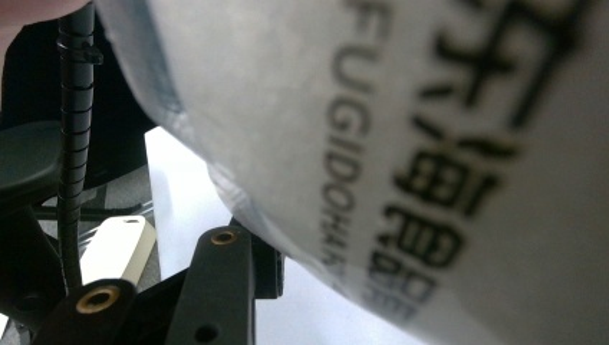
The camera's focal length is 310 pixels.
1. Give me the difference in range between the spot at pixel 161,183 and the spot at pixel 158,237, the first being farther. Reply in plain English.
Subtracting the depth of the spot at pixel 158,237 from that of the spot at pixel 161,183 gives 43 mm.
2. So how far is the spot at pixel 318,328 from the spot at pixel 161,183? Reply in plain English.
Straight-line distance, the spot at pixel 318,328 to the spot at pixel 161,183: 208 mm.
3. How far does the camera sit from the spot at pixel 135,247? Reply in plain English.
The spot at pixel 135,247 appears at a camera distance of 1061 mm.
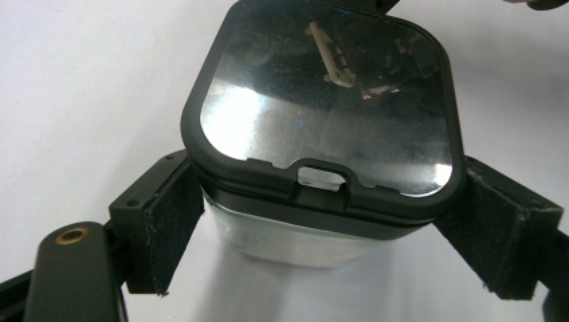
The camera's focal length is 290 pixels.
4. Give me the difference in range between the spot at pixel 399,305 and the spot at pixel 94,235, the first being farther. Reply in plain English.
Subtracting the depth of the spot at pixel 94,235 from that of the spot at pixel 399,305 gives 76 mm.
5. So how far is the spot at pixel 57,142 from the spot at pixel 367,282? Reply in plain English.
Straight-line distance, the spot at pixel 57,142 to the spot at pixel 367,282: 182 mm.
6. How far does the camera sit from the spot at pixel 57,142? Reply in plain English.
The spot at pixel 57,142 appears at a camera distance of 161 mm.
